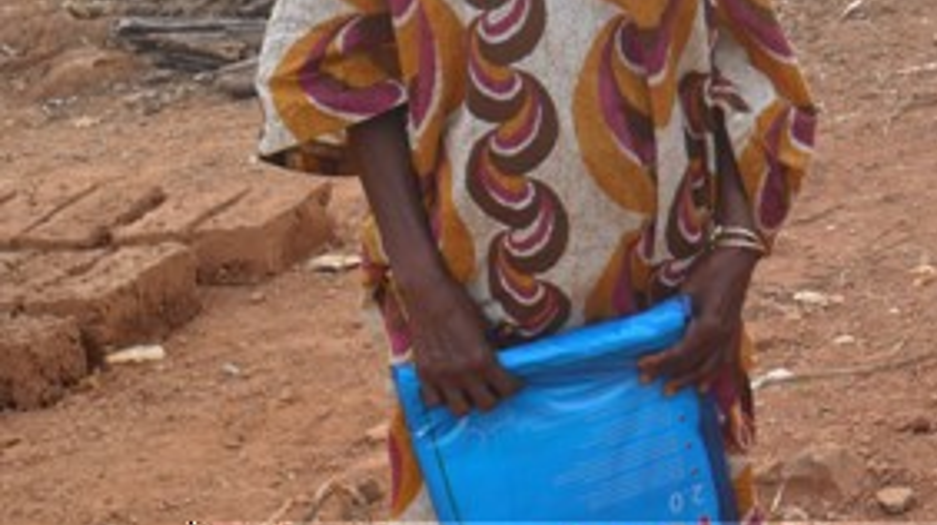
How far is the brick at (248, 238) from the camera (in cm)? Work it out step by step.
Edge pixels: (198, 275), (331, 187)
Actual size: about 35.0 cm
Size in the image = sqrt((331 - 198)^2 + (275 - 187)^2) = 159 px
Focal length: about 2110 px
Distance from the camera = focal length * actual size / size in the image = 2110 * 35.0 / 159 = 464.5 cm
